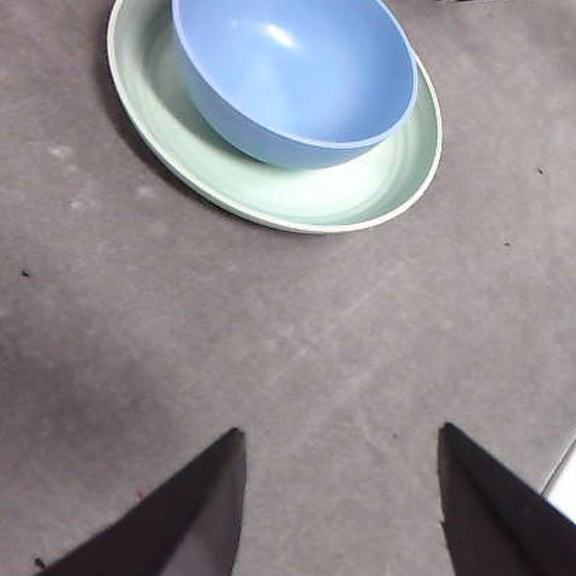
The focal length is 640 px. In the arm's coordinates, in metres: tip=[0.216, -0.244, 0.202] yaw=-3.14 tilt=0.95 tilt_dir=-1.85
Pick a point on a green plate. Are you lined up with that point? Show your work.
Green plate: at (364, 191)
Going straight down, the gripper lands at: (191, 573)
Gap right in the image ≈ 0.076 m
Gap up in the image ≈ 0.214 m
Image right, in the arm's axes = (cos(yaw), sin(yaw)) = (cos(-3.14), sin(-3.14)) = (-1.000, -0.002)
Image up, in the arm's axes = (-sin(yaw), cos(yaw)) = (0.002, -1.000)
Move = gap right · image right + gap up · image up = 0.076 · (-1.000, -0.002) + 0.214 · (0.002, -1.000) = (-0.076, -0.214) m
Target = tip + move = (0.216, -0.244) + (-0.076, -0.214) = (0.140, -0.458) m
Length of the move = √((-0.076)² + (-0.214)²) = 0.227 m
Lined up (within 0.02 m)? 0.227 ≥ 0.02, so no
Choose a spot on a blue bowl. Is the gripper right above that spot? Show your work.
Blue bowl: at (297, 62)
Going straight down, the gripper lands at: (191, 573)
Gap right in the image ≈ 0.028 m
Gap up in the image ≈ 0.296 m
Image right, in the arm's axes = (cos(yaw), sin(yaw)) = (cos(-3.14), sin(-3.14)) = (-1.000, -0.002)
Image up, in the arm's axes = (-sin(yaw), cos(yaw)) = (0.002, -1.000)
Move = gap right · image right + gap up · image up = 0.028 · (-1.000, -0.002) + 0.296 · (0.002, -1.000) = (-0.027, -0.296) m
Target = tip + move = (0.216, -0.244) + (-0.027, -0.296) = (0.189, -0.540) m
Length of the move = √((-0.027)² + (-0.296)²) = 0.297 m
Lined up (within 0.02 m)? 0.297 ≥ 0.02, so no
